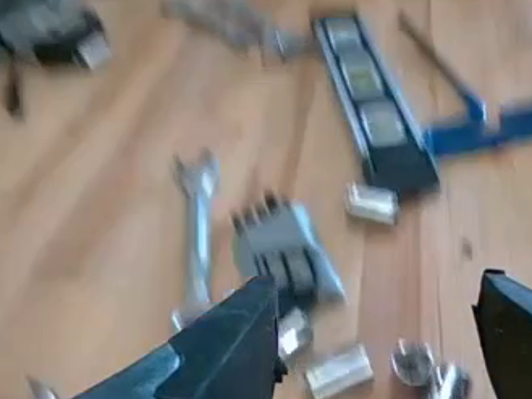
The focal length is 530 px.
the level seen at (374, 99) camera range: 34.8 centimetres
